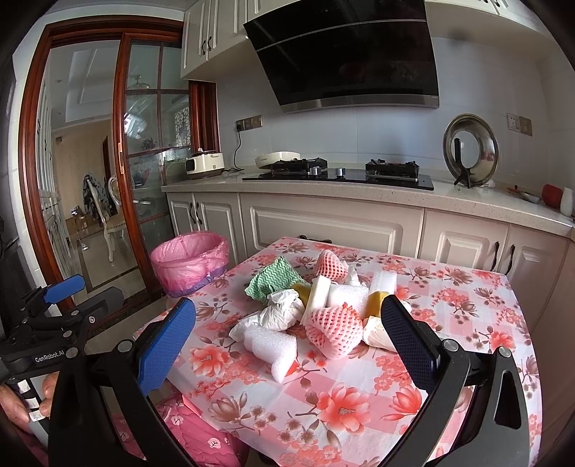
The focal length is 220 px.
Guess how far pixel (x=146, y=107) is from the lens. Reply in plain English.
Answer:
It's about 119.4cm away.
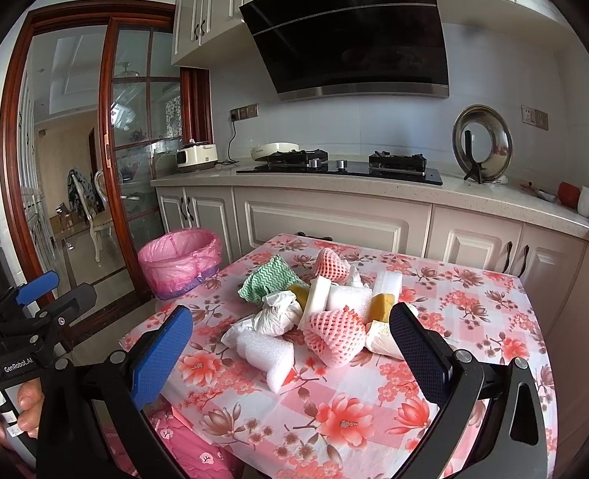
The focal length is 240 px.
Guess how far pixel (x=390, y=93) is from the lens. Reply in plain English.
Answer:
It's about 88.7cm away.
